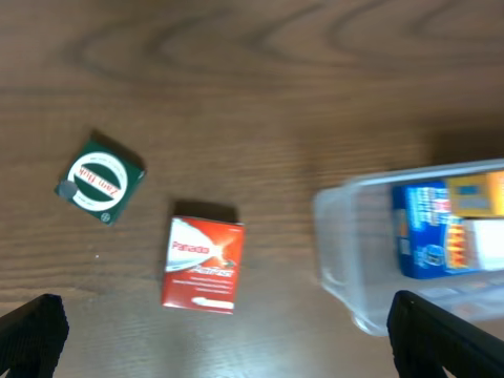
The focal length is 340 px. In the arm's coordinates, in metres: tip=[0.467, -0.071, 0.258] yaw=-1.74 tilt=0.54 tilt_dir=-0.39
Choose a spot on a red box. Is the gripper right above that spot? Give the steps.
Red box: pixel (206, 243)
Going straight down, the gripper lands at: (186, 240)
Offset right in the picture ~ 0.020 m
Offset up in the picture ~ -0.003 m
Picture right, in the arm's axes = (cos(yaw), sin(yaw)) = (cos(-1.74), sin(-1.74)) = (-0.168, -0.986)
Picture up, in the arm's axes = (-sin(yaw), cos(yaw)) = (0.986, -0.168)
Move = offset right * picture right + offset up * picture up = 0.020 * (-0.168, -0.986) + (-0.003) * (0.986, -0.168) = (-0.006, -0.019) m
Target = tip + move = (0.467, -0.071) + (-0.006, -0.019) = (0.461, -0.090) m
Distance to move = sqrt((-0.006)**2 + (-0.019)**2) = 0.01992 m
Lined up (within 0.02 m)? 0.01992 < 0.02, so yes
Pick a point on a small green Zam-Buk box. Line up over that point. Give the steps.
Small green Zam-Buk box: pixel (101, 182)
Going straight down, the gripper lands at: (186, 240)
Offset right in the picture ~ -0.085 m
Offset up in the picture ~ 0.057 m
Picture right, in the arm's axes = (cos(yaw), sin(yaw)) = (cos(-1.74), sin(-1.74)) = (-0.168, -0.986)
Picture up, in the arm's axes = (-sin(yaw), cos(yaw)) = (0.986, -0.168)
Move = offset right * picture right + offset up * picture up = -0.085 * (-0.168, -0.986) + 0.057 * (0.986, -0.168) = (0.070, 0.074) m
Target = tip + move = (0.467, -0.071) + (0.070, 0.074) = (0.537, 0.003) m
Distance to move = sqrt(0.070**2 + 0.074**2) = 0.102 m
Lined up before the move (within 0.02 m)? 0.102 >= 0.02, so no
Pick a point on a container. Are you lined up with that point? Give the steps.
Container: pixel (485, 295)
Going straight down, the gripper lands at: (186, 240)
Offset right in the picture ~ 0.348 m
Offset up in the picture ~ -0.066 m
Picture right, in the arm's axes = (cos(yaw), sin(yaw)) = (cos(-1.74), sin(-1.74)) = (-0.168, -0.986)
Picture up, in the arm's axes = (-sin(yaw), cos(yaw)) = (0.986, -0.168)
Move = offset right * picture right + offset up * picture up = 0.348 * (-0.168, -0.986) + (-0.066) * (0.986, -0.168) = (-0.124, -0.332) m
Target = tip + move = (0.467, -0.071) + (-0.124, -0.332) = (0.343, -0.403) m
Distance to move = sqrt((-0.124)**2 + (-0.332)**2) = 0.354 m
Lined up (within 0.02 m)? 0.354 >= 0.02, so no
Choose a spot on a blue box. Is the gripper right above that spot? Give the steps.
Blue box: pixel (429, 229)
Going straight down, the gripper lands at: (186, 240)
Offset right in the picture ~ 0.259 m
Offset up in the picture ~ 0.012 m
Picture right, in the arm's axes = (cos(yaw), sin(yaw)) = (cos(-1.74), sin(-1.74)) = (-0.168, -0.986)
Picture up, in the arm's axes = (-sin(yaw), cos(yaw)) = (0.986, -0.168)
Move = offset right * picture right + offset up * picture up = 0.259 * (-0.168, -0.986) + 0.012 * (0.986, -0.168) = (-0.032, -0.257) m
Target = tip + move = (0.467, -0.071) + (-0.032, -0.257) = (0.435, -0.328) m
Distance to move = sqrt((-0.032)**2 + (-0.257)**2) = 0.259 m
Lined up (within 0.02 m)? 0.259 >= 0.02, so no
